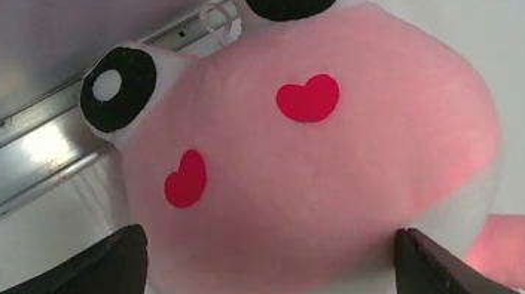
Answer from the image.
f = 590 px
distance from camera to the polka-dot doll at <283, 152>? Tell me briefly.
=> Looks like 14.7 cm.
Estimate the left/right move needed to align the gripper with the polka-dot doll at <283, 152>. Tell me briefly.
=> Roughly 0.3 cm to the right for the polka-dot doll at <283, 152>.
